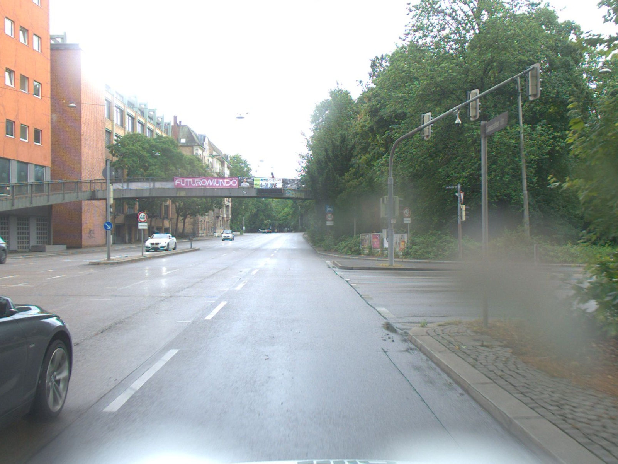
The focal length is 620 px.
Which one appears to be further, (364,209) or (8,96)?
(8,96)

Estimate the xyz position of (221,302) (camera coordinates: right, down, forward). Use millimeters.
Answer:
(-1934, 1490, 13759)

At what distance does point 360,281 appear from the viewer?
2004cm

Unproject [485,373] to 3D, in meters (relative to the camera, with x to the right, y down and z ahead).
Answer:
(1.85, 1.41, 6.51)

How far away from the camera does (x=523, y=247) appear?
36.6 metres

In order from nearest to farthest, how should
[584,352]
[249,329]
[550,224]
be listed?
[584,352], [249,329], [550,224]

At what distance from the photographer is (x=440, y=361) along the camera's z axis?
747 centimetres

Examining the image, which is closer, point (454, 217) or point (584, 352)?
point (584, 352)

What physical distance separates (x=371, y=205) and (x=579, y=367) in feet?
138

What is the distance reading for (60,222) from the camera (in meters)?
62.6

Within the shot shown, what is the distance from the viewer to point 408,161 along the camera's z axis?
42.0 meters

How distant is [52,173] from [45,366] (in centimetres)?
6280

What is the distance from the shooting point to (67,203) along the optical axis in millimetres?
62597

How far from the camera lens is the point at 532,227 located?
4440cm

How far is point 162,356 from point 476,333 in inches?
172

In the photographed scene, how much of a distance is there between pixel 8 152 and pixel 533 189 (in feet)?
134

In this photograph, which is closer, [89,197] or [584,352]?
[584,352]

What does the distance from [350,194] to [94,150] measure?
108 feet

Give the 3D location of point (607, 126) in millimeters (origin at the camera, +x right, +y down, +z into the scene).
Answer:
(4357, -1470, 9049)

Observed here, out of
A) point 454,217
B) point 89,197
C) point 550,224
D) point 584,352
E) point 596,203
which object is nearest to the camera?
point 584,352

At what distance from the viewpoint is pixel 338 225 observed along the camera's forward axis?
1891 inches

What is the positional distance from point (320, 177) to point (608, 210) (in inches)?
1701

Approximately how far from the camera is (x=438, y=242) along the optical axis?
38565 mm
